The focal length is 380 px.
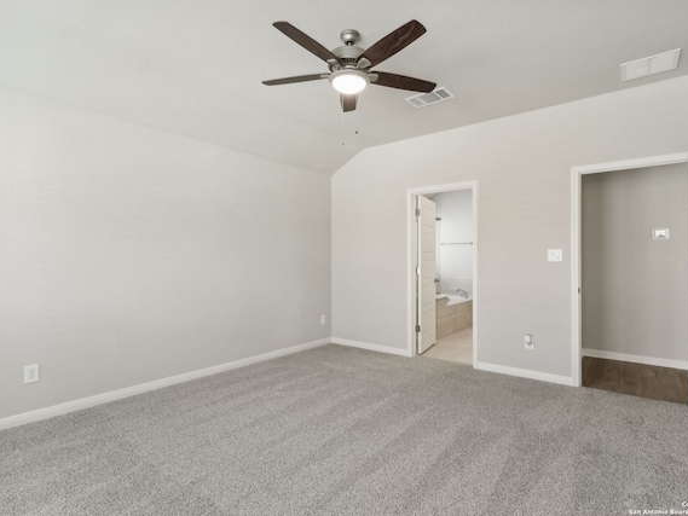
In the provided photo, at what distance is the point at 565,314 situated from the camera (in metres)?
3.65

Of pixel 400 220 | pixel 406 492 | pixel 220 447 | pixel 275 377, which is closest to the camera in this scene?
pixel 406 492

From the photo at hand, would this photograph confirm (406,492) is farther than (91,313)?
No

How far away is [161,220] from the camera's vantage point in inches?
144

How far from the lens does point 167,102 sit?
3314 mm

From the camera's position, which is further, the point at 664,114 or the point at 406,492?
the point at 664,114

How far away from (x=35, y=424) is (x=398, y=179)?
4276mm

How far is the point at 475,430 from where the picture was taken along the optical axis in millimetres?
2679

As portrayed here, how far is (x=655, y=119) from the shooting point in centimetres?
323

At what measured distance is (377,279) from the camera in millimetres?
5076

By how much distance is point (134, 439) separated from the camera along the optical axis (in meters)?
2.61

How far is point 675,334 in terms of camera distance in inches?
166

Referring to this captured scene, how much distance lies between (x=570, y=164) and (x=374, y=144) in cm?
231

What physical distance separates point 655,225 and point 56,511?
5.79 meters

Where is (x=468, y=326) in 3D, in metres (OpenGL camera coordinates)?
(2.17, -1.20, -6.56)

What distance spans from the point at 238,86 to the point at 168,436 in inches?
109

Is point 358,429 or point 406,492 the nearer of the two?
point 406,492

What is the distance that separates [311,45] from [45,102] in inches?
92.8

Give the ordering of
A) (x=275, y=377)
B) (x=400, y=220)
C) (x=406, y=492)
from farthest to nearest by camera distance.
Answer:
(x=400, y=220)
(x=275, y=377)
(x=406, y=492)

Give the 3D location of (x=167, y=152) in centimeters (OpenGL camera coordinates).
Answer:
(-173, 103, -372)

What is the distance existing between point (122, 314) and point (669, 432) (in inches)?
172

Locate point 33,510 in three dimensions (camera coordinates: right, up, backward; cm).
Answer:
(-154, -125, -188)

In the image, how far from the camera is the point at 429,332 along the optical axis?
5139 mm
